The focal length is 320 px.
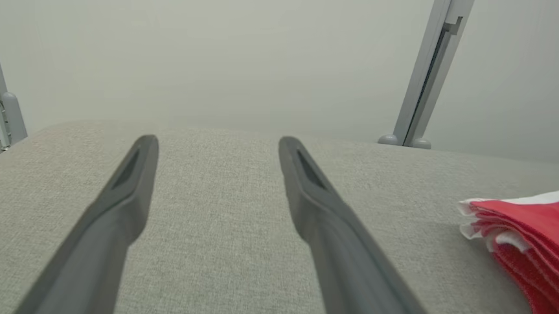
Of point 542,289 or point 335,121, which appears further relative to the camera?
point 335,121

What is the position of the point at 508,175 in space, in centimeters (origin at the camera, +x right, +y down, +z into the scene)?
(27.3, 2.0, 42.5)

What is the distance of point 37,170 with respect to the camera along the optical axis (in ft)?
1.063

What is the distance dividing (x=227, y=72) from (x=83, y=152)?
40.4cm

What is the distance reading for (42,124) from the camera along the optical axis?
31.13 inches

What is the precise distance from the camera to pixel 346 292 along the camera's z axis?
0.066 metres

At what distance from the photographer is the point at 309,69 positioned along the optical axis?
692mm

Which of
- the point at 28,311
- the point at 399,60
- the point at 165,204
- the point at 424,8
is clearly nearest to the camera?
the point at 28,311

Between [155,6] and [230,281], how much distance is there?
603 millimetres

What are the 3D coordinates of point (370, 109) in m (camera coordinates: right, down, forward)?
(0.201, -0.107, 0.741)

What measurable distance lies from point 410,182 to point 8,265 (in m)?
0.388

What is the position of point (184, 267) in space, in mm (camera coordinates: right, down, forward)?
(-72, 84, 244)

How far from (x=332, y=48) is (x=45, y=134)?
55.1 cm

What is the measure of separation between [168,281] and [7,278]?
0.398 feet

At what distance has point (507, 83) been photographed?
2.301 feet

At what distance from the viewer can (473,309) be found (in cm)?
25.0

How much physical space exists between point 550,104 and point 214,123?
28.30 inches

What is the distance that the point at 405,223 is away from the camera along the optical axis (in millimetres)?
315

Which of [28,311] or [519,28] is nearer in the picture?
[28,311]

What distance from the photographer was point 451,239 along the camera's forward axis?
30.4 centimetres

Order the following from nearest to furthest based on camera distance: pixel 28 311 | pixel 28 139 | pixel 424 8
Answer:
pixel 28 311 < pixel 28 139 < pixel 424 8

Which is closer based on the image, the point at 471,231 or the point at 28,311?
the point at 28,311

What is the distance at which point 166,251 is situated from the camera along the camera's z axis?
0.827 feet
